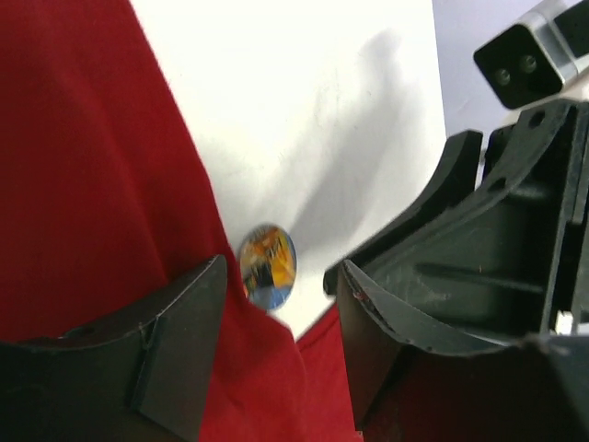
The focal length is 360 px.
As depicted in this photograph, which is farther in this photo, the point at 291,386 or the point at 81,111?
the point at 291,386

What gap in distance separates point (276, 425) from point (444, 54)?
424mm

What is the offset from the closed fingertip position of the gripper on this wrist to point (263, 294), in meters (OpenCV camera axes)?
(-0.009, 0.017, 0.030)

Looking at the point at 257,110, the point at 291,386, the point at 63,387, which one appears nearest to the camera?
the point at 63,387

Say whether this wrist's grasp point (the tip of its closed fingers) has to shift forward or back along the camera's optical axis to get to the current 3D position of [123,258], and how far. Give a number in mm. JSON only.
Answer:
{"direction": "back", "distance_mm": 29}

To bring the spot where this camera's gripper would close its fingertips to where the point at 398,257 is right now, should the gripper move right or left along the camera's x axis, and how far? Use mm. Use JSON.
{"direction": "right", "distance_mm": 47}

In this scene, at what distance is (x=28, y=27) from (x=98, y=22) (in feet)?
0.063

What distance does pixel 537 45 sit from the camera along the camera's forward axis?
0.568 ft

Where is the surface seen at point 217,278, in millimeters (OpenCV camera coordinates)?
(-28, 20, 134)

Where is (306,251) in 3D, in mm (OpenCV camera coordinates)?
(8, 16, 212)

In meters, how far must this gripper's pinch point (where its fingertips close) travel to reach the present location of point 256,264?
0.027

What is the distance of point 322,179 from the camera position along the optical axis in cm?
21.8

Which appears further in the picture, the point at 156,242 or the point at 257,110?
the point at 257,110

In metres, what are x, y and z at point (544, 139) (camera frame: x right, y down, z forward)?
(0.097, -0.033, 0.138)

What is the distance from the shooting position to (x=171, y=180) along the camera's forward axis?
13.3 cm

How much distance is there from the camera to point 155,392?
0.252 feet

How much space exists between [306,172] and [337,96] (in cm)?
5.7

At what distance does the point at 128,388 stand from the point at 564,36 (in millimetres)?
220

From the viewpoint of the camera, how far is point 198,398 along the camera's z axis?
11.1 centimetres

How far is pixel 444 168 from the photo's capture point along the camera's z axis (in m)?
0.203

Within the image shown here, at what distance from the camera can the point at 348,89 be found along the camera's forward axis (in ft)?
0.767

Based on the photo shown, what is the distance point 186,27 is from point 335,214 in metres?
0.138

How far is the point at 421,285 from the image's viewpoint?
0.468 feet

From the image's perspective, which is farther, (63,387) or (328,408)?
(328,408)

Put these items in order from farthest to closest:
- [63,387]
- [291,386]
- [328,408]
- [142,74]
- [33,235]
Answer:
[328,408]
[291,386]
[142,74]
[33,235]
[63,387]

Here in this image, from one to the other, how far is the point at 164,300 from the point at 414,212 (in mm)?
141

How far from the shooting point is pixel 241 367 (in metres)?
0.163
